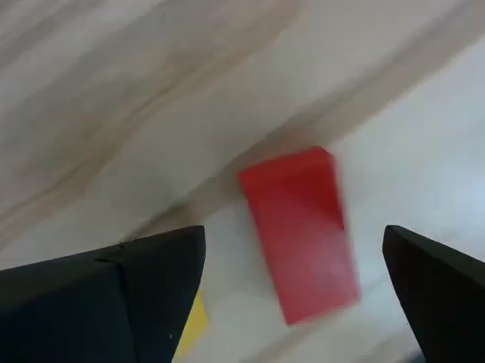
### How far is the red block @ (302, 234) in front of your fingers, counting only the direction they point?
approximately 0.007 m

